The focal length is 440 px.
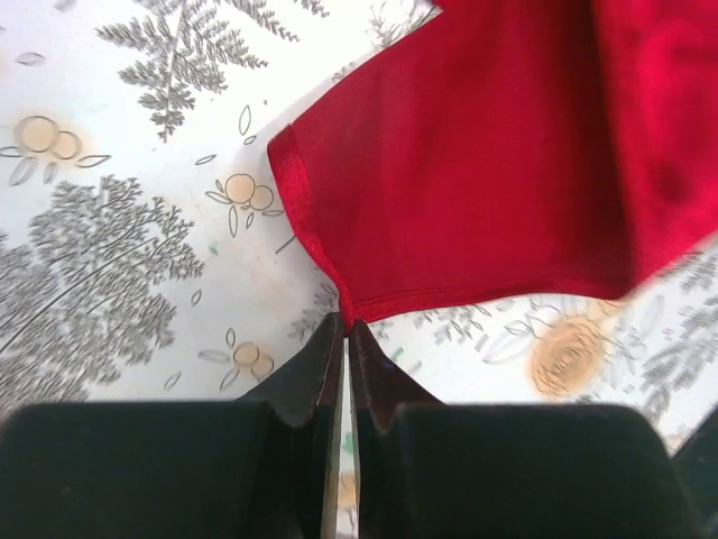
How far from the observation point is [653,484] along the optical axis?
3.0 centimetres

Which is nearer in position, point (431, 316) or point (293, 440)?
point (293, 440)

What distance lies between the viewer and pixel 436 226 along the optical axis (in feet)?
0.538

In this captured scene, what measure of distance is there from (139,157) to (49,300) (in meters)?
0.055

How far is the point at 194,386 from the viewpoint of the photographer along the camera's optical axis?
0.530 feet

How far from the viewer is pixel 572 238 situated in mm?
179

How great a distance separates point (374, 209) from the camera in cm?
15.6

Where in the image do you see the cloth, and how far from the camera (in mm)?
[482,168], 164 mm

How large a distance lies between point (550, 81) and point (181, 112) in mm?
130

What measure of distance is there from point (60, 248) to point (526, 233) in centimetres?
16.7

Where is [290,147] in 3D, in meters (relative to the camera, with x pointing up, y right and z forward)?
(0.041, -0.020, 0.144)

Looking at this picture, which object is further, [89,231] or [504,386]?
[504,386]

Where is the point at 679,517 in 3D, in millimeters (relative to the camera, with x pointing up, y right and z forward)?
(-16, 21, 28)

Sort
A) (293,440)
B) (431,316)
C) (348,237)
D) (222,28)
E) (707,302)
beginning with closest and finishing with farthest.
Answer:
(293,440)
(222,28)
(348,237)
(431,316)
(707,302)

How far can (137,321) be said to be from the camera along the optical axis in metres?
0.150

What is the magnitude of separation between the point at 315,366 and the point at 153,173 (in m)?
0.087

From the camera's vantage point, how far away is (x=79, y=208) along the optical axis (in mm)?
136

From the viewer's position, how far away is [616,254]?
0.595 feet
